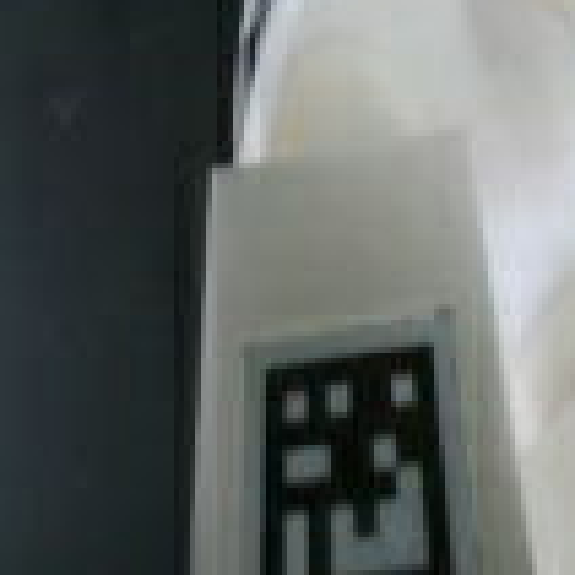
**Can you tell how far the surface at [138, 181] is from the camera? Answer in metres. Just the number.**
0.158

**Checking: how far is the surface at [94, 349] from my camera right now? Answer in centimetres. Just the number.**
16.6

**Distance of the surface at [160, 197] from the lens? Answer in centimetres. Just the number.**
15.9

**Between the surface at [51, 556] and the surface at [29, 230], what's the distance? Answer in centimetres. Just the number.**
4.1

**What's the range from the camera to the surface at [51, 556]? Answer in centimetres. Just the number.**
17.8

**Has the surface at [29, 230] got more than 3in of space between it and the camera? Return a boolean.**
true

